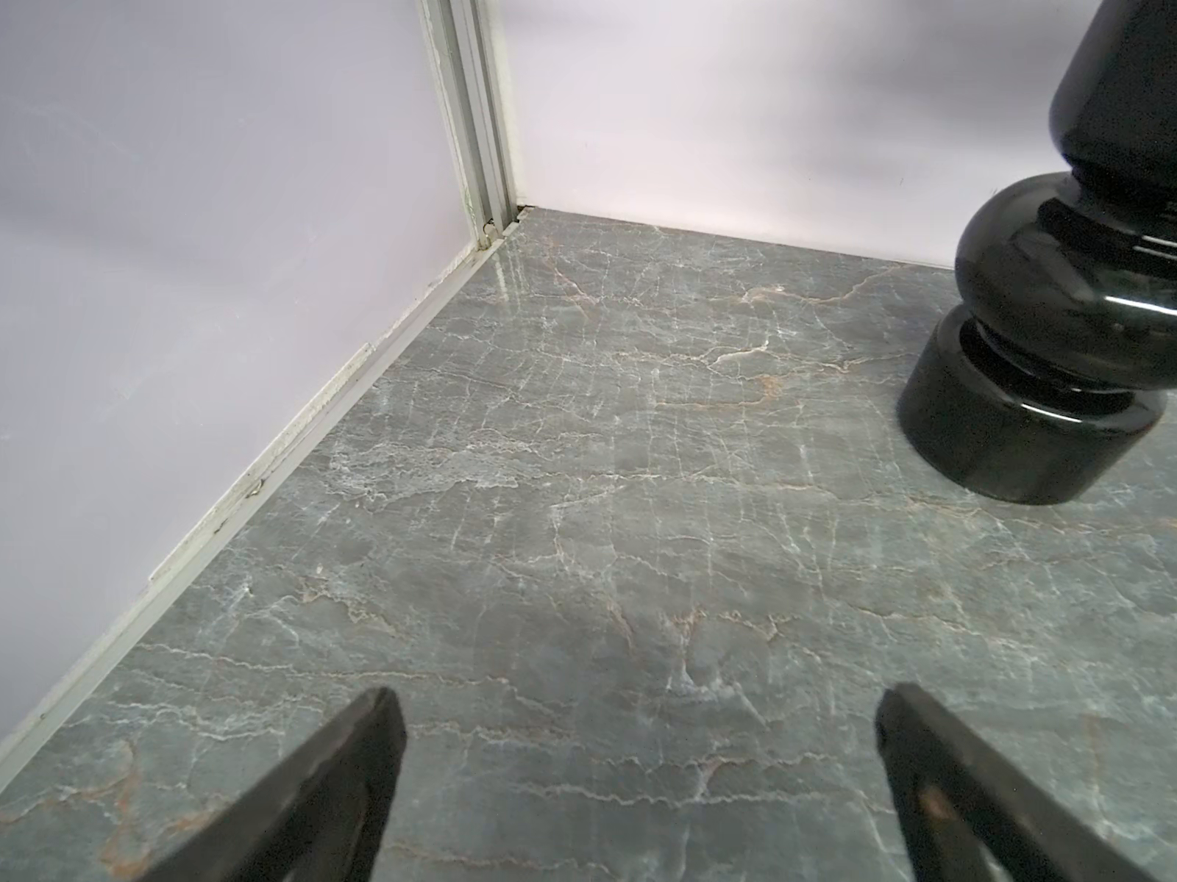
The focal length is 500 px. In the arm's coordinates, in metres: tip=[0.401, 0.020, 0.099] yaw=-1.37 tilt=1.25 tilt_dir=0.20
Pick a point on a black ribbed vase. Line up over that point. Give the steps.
Black ribbed vase: pixel (1111, 306)
Spot straight below the gripper: (627, 810)
Offset right in the image ≈ 0.164 m
Offset up in the image ≈ 0.118 m
Image right, in the arm's axes = (cos(yaw), sin(yaw)) = (cos(-1.37), sin(-1.37)) = (0.199, -0.980)
Image up, in the arm's axes = (-sin(yaw), cos(yaw)) = (0.980, 0.199)
Move = offset right * image right + offset up * image up = 0.164 * (0.199, -0.980) + 0.118 * (0.980, 0.199) = (0.148, -0.137) m
Goal = tip + move = (0.401, 0.020) + (0.148, -0.137) = (0.549, -0.117) m
Distance to move = sqrt(0.148^2 + (-0.137)^2) = 0.202 m
Lined up already (within 0.02 m)? 0.202 >= 0.02, so no
